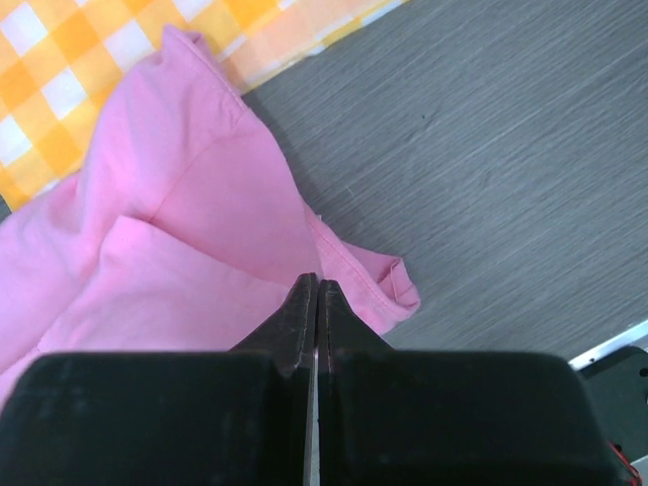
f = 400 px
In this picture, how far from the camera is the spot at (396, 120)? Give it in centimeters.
24.9 cm
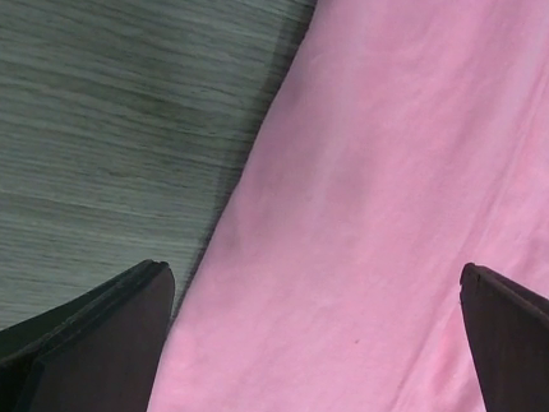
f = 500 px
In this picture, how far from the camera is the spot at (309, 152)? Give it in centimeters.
20.7 cm
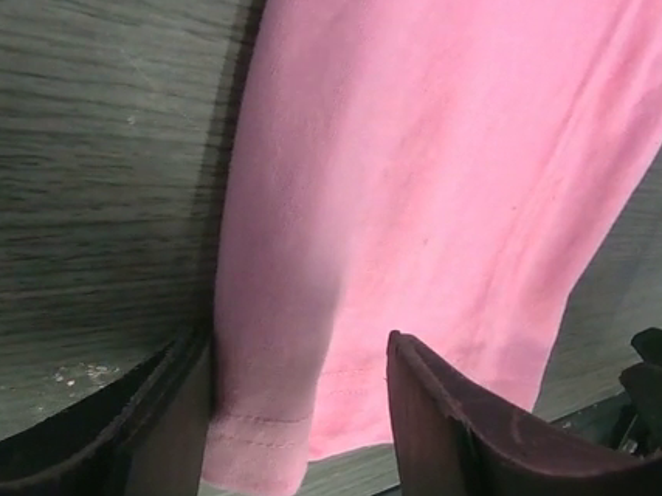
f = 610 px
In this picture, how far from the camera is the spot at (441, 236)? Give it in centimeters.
18.1 cm
